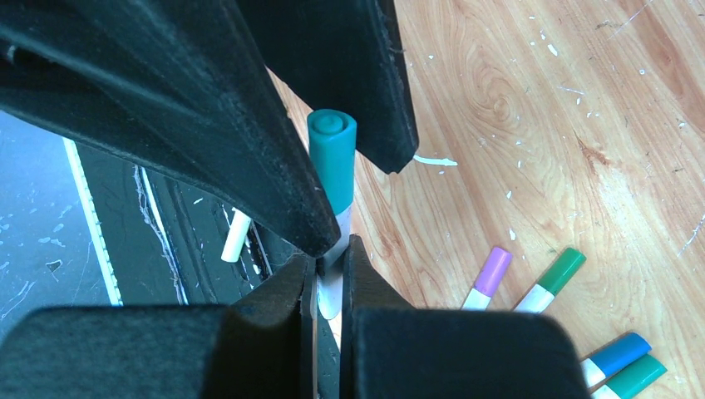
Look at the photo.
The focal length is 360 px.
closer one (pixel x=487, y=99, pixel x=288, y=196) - Pixel x=288, y=196
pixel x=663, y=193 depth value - 21.5 cm
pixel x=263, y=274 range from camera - 26.6 cm
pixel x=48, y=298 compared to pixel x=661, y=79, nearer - Pixel x=661, y=79
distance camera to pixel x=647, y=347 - 20.1 cm
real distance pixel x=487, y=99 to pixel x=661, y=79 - 10.3 cm
